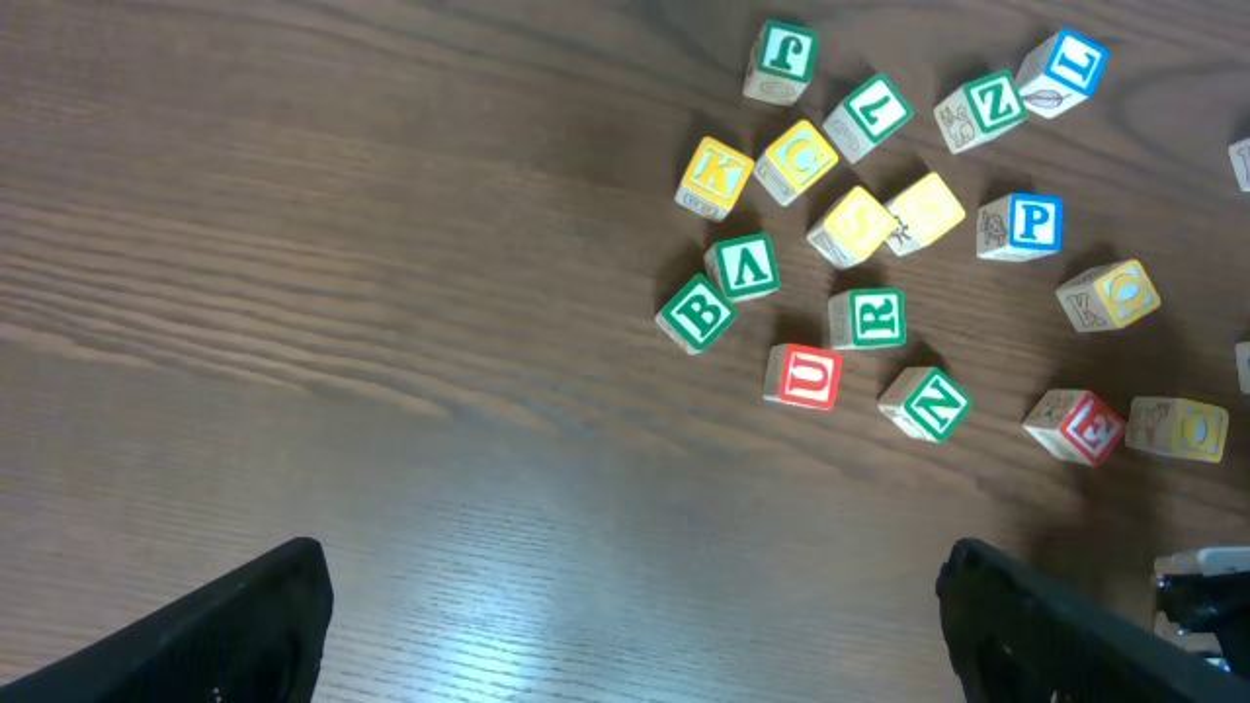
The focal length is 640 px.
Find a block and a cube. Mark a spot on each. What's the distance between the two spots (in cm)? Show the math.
Block: at (1065, 65), depth ≈ 34.6 cm
Cube: at (805, 368), depth ≈ 32.8 cm
Difference in the image plane ≈ 22.4 cm
Depth difference = 34.6 - 32.8 = 1.8 cm
Total distance = √(difference in the image plane² + depth difference²) = √(22.4² + 1.8²) = 22.5 cm
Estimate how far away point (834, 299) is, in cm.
34.8
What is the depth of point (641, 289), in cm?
35.6
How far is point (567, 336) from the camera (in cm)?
35.2
